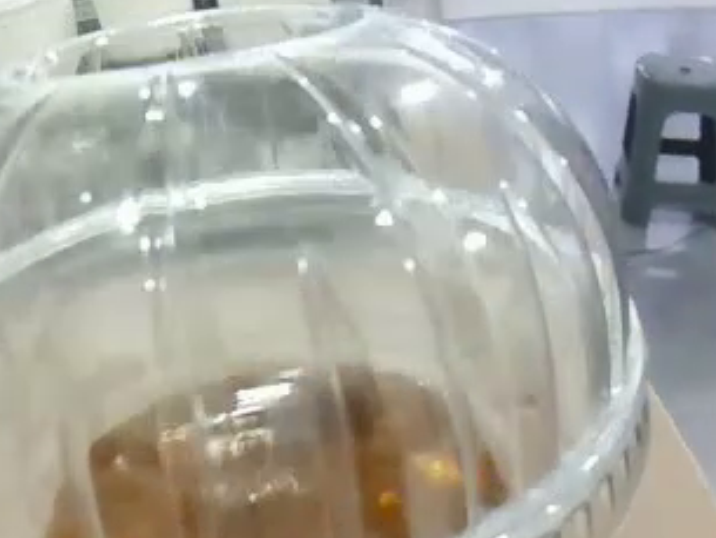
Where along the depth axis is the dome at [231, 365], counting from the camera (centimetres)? 7.8 centimetres
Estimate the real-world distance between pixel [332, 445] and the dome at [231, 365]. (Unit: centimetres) 1.2 centimetres
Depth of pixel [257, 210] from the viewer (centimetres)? 8.1 centimetres
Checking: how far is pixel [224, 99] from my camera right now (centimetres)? 8.2 centimetres
